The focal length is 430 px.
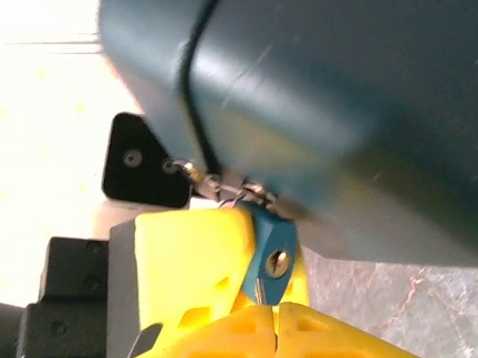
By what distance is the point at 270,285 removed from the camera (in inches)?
4.70

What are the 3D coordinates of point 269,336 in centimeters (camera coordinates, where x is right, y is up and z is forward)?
(0.5, -2.8, 7.6)

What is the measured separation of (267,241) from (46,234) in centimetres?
69.5

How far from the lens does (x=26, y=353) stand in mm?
156

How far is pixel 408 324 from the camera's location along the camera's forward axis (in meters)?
0.275

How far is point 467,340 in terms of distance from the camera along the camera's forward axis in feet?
0.722

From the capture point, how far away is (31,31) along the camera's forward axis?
0.771 m

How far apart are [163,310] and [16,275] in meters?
0.685

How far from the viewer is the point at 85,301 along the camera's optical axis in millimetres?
172

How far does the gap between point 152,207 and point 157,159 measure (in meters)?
0.022

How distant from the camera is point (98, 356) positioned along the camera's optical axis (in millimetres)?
166

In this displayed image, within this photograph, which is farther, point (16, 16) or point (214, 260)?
point (16, 16)

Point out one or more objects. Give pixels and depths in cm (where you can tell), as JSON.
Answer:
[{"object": "key", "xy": [260, 288], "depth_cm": 11.8}, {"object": "dark-blue tin", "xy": [396, 66]}, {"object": "tiny teal padlock", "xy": [272, 257], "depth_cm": 12.0}]

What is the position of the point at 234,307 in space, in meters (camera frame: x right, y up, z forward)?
(-0.001, -0.036, 0.122)

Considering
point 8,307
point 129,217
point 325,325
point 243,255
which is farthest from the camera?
point 8,307

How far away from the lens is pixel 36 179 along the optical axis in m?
0.749

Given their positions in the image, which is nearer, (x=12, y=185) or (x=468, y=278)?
(x=468, y=278)

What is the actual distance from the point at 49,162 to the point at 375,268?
0.619 m
